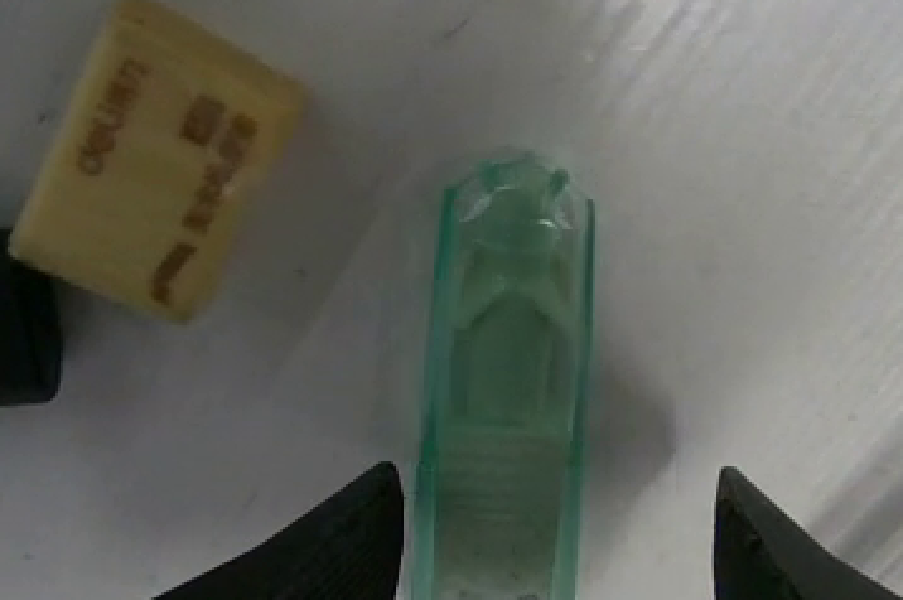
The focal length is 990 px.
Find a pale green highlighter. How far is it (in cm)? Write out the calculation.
Position in the image: (508, 334)
Edges: (424, 405), (582, 415)
Size in the image = √((582 - 424)² + (415 - 405)²) = 158 px
Real size ≈ 2.3 cm
Distance from the camera = focal length · real size / size in the image = 990 · 2.3 / 158 = 14.4 cm
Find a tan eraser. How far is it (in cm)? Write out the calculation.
Position in the image: (177, 122)
Edges: (95, 291), (217, 39)
Size in the image = √((217 - 95)² + (291 - 39)²) = 280 px
Real size ≈ 3.4 cm
Distance from the camera = focal length · real size / size in the image = 990 · 3.4 / 280 = 12.0 cm
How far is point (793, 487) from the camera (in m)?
0.17
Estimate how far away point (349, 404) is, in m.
0.15
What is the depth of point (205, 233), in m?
0.12
